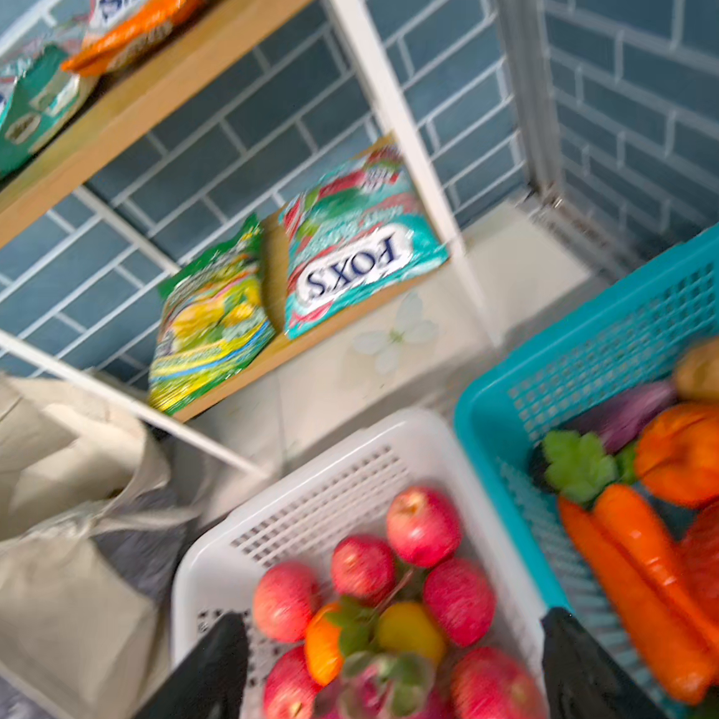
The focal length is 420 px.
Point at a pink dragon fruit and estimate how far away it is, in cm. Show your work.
Pixel: (383, 707)
Opposite edges: (316, 699), (441, 699)
Span in pixels = 441 - 316 = 125 px
Physical span ≈ 7.7 cm
Depth = focal length * physical span / span in pixels = 420 * 7.7 / 125 = 25.9 cm
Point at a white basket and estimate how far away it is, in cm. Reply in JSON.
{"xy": [333, 499], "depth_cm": 36.9}
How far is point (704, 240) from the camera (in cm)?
29.6
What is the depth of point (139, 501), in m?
0.372
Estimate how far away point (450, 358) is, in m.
0.476
